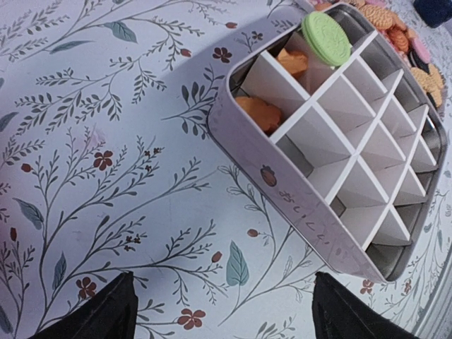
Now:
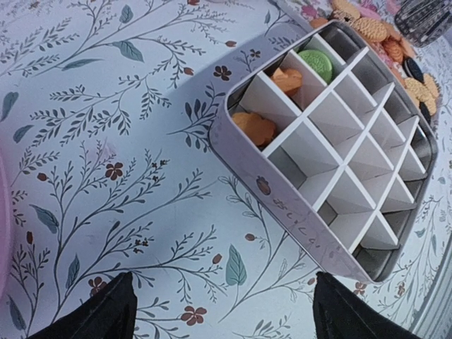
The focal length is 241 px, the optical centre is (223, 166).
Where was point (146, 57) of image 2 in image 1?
[140, 38]
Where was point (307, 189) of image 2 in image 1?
[315, 181]
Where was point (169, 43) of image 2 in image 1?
[164, 23]
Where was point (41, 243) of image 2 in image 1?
[25, 240]
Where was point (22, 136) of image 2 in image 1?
[7, 124]
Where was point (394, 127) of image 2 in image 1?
[405, 115]
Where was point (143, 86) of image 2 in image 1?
[136, 68]
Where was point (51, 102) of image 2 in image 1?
[37, 87]
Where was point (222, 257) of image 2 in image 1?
[222, 255]
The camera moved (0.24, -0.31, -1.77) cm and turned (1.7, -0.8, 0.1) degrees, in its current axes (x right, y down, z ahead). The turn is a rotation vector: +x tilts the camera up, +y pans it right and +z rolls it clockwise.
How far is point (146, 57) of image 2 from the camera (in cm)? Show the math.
In image 1: (140, 38)
Lens distortion: too large to triangulate
Depth by eye ≈ 19.8 cm
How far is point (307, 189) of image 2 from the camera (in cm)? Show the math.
In image 1: (315, 181)
Lens distortion: too large to triangulate
Depth by eye ≈ 17.8 cm
